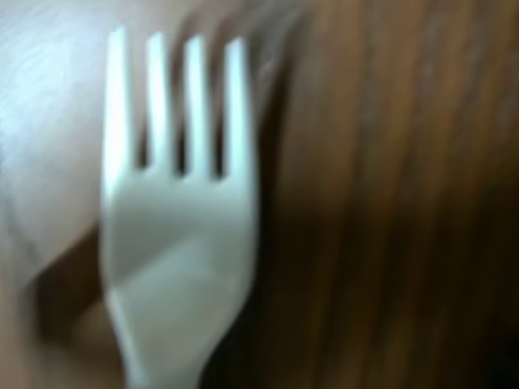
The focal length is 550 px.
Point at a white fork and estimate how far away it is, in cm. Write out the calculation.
Position in the image: (177, 216)
Endpoints: (101, 253), (253, 253)
Size in the image = 253 - 101 = 152 px
Real size ~ 2.8 cm
Depth = focal length * real size / size in the image = 550 * 2.8 / 152 = 10.1 cm
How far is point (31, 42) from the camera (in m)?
0.090
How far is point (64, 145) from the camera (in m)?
0.095
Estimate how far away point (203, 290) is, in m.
0.096
